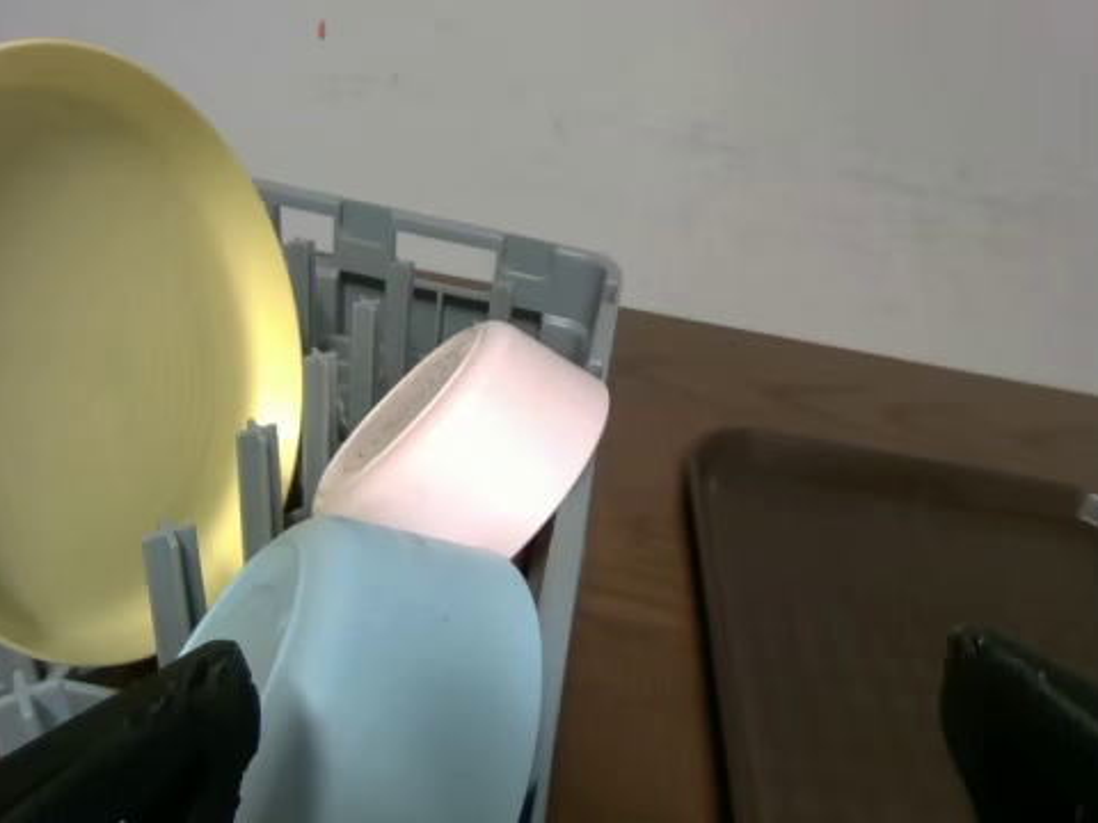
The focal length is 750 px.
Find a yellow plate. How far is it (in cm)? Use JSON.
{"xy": [74, 339], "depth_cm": 23.8}
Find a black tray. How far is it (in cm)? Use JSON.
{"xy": [868, 547], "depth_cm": 40.5}
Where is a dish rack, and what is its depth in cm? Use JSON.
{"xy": [563, 282], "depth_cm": 43.3}
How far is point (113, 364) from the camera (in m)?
0.252
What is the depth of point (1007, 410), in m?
0.593
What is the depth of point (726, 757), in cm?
27.9
